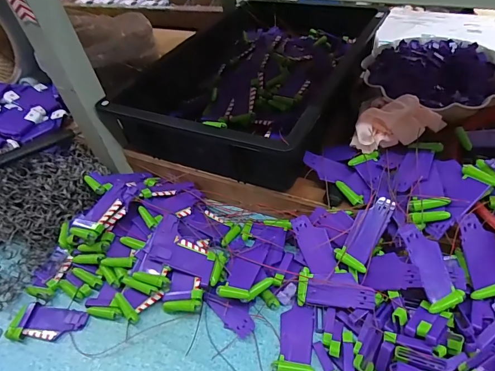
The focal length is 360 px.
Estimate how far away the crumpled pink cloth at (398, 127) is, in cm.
47.3
